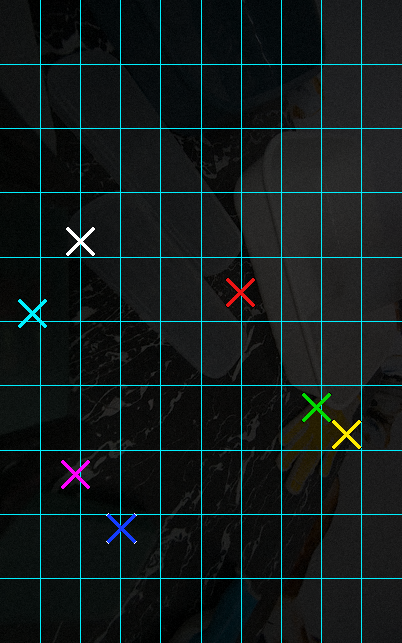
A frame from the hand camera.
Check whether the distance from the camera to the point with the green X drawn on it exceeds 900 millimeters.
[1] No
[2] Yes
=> 1
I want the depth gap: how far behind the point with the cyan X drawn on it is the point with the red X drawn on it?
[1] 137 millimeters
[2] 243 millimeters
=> 1
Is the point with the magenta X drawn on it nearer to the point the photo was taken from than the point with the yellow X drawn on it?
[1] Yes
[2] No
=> 1
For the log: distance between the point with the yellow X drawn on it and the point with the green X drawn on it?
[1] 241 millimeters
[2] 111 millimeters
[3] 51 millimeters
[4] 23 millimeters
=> 2
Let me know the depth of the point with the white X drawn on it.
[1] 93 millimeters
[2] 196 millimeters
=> 2
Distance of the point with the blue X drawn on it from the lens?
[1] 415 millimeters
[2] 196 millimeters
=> 2
